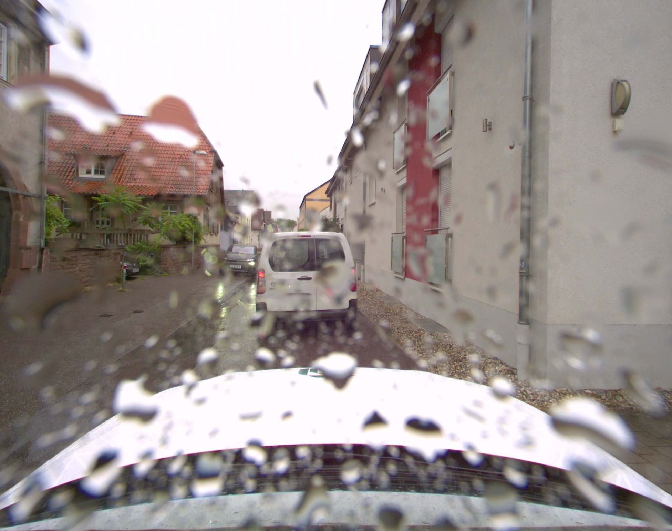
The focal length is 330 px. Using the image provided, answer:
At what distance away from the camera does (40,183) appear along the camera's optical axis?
8370 mm

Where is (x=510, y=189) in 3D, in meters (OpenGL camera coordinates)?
(2.24, 0.98, -4.35)

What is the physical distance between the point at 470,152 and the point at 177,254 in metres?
14.8

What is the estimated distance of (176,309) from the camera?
7885 millimetres

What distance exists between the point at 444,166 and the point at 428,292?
2.55 meters

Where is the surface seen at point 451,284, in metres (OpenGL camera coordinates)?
(2.03, -0.31, -6.07)

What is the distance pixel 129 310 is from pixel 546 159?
8286 mm

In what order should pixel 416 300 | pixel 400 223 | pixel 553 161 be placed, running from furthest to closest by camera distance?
pixel 400 223 > pixel 416 300 > pixel 553 161

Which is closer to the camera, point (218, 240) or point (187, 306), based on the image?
point (187, 306)

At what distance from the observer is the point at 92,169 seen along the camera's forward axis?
17.9 m

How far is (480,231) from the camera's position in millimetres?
5072

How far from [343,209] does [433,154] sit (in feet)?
48.3

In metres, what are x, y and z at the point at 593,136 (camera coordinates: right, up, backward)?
(2.86, 1.42, -3.74)

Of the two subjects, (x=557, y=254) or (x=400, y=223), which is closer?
(x=557, y=254)

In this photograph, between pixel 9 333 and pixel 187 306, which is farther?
pixel 187 306

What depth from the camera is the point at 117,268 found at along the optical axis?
11724mm

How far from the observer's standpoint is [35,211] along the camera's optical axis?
27.4 ft

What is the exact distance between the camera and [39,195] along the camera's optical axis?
8364 mm

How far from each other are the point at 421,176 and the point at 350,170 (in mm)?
11610

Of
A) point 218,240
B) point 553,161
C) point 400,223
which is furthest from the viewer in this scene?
point 218,240

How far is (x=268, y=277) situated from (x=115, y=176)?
17777mm

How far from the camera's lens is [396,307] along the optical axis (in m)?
8.34

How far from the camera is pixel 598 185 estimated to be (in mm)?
3830
